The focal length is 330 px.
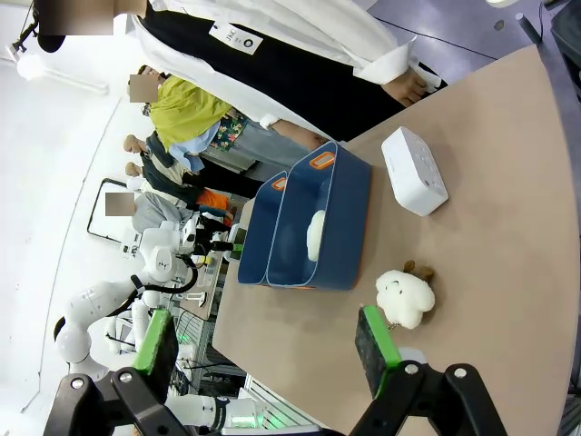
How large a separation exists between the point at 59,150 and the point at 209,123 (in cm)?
373.8

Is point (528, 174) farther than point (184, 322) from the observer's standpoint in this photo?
No

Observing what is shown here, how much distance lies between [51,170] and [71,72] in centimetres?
167.2

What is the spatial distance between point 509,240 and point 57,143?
569.1cm

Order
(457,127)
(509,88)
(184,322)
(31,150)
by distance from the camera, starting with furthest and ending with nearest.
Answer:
(31,150) → (184,322) → (457,127) → (509,88)

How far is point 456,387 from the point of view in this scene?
0.083 m

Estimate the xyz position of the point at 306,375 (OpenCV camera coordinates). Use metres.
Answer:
(0.031, 0.303, 0.613)

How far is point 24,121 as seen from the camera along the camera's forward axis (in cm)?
387.8

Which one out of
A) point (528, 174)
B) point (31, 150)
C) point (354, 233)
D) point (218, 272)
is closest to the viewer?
point (528, 174)

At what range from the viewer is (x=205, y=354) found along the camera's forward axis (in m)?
2.005

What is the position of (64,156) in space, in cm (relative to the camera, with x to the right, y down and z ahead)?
(-357.9, -107.1, 422.9)

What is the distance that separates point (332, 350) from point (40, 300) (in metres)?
4.945

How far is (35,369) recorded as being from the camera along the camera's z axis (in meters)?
3.398

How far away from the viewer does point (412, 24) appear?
2177mm

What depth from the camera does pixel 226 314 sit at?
1.164m

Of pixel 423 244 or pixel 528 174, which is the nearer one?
pixel 528 174

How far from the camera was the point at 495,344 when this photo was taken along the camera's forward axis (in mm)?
308

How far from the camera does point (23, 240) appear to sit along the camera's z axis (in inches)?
145.60

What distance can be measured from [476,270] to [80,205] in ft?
17.153

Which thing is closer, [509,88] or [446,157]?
[509,88]

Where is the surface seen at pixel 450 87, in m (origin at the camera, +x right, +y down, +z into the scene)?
(0.280, -0.240, 0.495)

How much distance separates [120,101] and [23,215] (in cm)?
250.8

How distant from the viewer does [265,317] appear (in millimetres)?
860
